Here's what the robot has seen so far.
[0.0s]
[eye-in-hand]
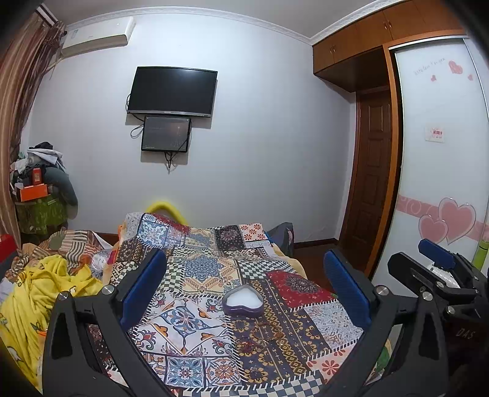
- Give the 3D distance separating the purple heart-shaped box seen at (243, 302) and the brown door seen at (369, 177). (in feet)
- About 6.6 ft apart.
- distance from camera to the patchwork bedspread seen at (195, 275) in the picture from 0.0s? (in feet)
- Looks like 1.7 ft.
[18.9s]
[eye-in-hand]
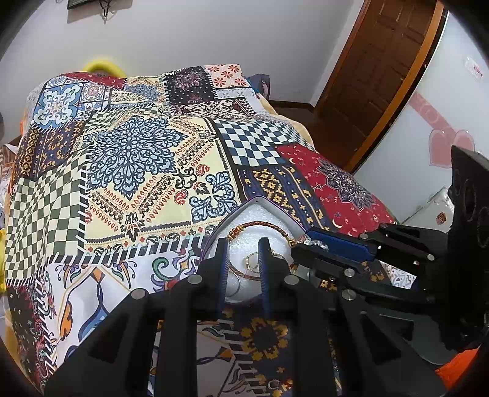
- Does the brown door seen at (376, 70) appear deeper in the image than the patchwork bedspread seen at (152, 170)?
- Yes
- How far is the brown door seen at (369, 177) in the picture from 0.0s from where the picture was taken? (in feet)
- Estimated at 5.8 ft.
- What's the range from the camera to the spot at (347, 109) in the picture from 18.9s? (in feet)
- Approximately 5.0 ft.
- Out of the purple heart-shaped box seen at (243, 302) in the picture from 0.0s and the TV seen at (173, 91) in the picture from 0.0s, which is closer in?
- The purple heart-shaped box sits closer.
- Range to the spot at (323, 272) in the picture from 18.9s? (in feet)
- About 0.4 ft from the camera.
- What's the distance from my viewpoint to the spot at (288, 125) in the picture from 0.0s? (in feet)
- Somewhere near 5.7 ft.
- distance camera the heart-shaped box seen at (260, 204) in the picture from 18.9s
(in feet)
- It's roughly 0.6 ft from the lens.
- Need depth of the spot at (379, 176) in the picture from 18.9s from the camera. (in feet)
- Depth: 3.1 ft.
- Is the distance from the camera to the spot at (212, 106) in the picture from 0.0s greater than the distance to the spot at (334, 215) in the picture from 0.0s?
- No
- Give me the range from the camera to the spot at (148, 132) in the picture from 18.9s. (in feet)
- Close to 0.7 ft.
